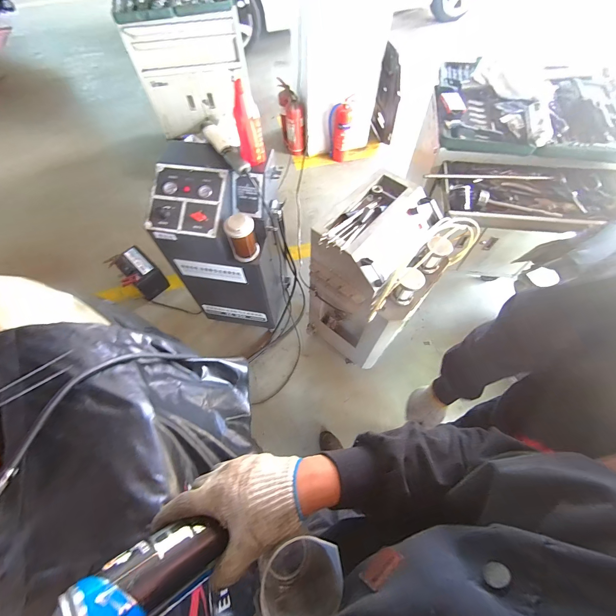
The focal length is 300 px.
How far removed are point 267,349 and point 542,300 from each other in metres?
1.510

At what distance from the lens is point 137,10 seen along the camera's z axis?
5.541ft

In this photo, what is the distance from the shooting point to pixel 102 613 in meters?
0.251

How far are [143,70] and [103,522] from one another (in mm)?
2638

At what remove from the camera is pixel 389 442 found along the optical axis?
34.8 centimetres

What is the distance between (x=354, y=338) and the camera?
1499mm

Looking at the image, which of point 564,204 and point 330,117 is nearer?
point 564,204

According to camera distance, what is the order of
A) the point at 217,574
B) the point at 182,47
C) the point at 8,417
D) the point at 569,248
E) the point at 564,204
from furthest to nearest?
the point at 182,47
the point at 564,204
the point at 569,248
the point at 8,417
the point at 217,574

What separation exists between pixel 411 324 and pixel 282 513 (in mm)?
1643

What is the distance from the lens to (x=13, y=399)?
1.967ft

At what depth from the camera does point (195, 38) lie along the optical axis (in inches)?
74.83

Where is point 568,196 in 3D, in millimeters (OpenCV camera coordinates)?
(1009, -434, 1194)

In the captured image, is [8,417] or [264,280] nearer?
[8,417]

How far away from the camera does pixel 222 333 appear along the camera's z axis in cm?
177.2

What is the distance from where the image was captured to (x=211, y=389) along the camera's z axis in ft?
2.997

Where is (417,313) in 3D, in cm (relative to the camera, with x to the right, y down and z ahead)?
(65.3, 3.5, 183.7)

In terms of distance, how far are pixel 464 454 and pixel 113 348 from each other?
2.457ft

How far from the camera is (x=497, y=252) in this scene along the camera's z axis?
63.99 inches

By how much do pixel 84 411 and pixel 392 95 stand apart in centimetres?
259.4

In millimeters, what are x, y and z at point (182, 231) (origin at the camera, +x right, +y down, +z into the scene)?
(-450, -275, 1062)

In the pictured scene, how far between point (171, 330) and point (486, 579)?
1800 millimetres

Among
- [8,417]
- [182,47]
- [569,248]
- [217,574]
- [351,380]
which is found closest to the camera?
[217,574]
